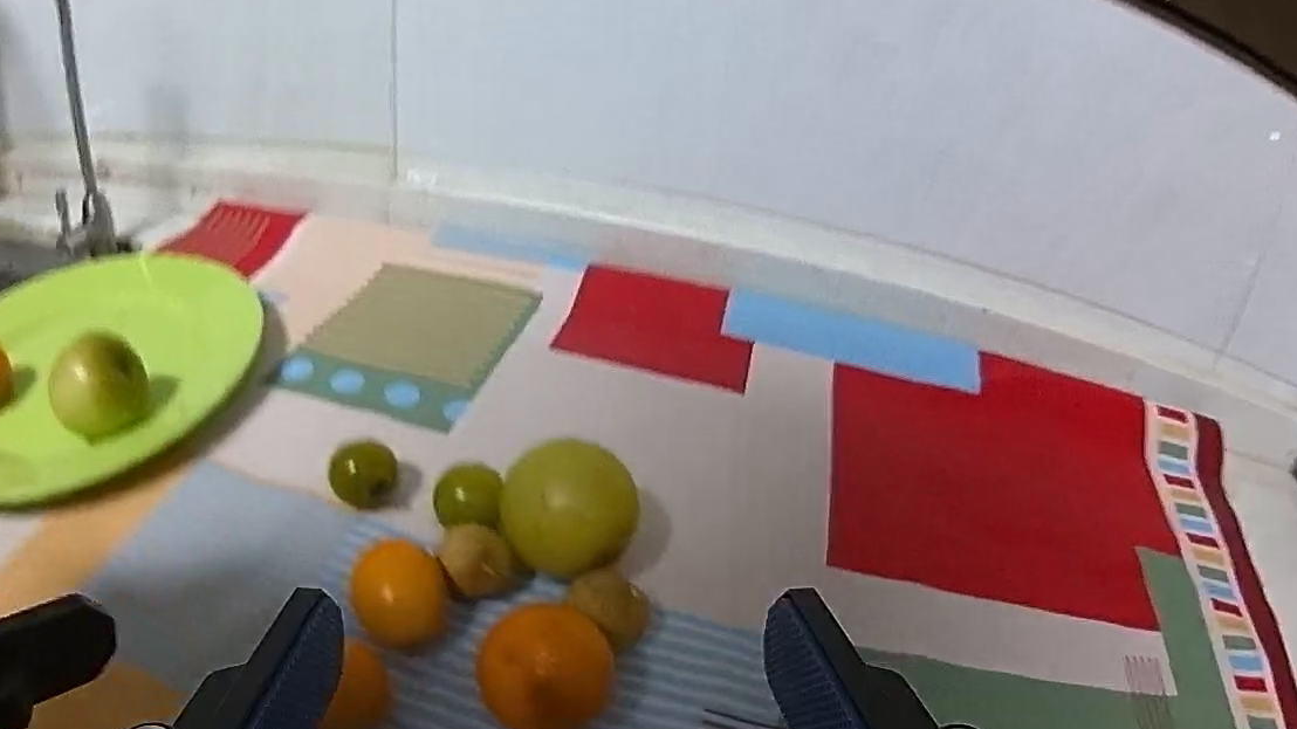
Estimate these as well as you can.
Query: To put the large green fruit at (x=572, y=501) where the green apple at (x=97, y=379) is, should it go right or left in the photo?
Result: Left.
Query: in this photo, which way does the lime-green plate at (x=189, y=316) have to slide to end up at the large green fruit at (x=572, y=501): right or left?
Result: Right.
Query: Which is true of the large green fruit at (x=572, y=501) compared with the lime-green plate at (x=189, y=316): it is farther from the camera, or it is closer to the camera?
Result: Closer.
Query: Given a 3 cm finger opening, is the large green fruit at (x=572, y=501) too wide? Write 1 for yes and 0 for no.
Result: 1
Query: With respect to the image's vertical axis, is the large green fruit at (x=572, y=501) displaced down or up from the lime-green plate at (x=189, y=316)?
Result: Down.
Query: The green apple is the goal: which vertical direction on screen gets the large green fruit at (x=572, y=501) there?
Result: Up.
